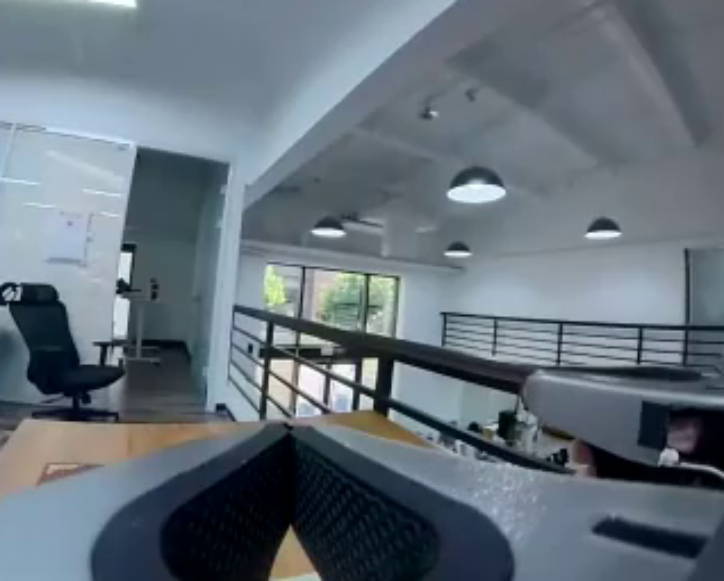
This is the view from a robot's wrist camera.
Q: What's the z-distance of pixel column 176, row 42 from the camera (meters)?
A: 2.378
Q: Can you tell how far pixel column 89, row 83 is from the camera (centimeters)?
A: 202.7
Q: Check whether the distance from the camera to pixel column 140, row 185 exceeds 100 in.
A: Yes
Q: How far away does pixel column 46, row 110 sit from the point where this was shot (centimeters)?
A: 184.4
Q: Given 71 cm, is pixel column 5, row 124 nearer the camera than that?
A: No
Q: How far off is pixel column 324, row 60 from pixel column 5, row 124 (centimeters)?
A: 263.3
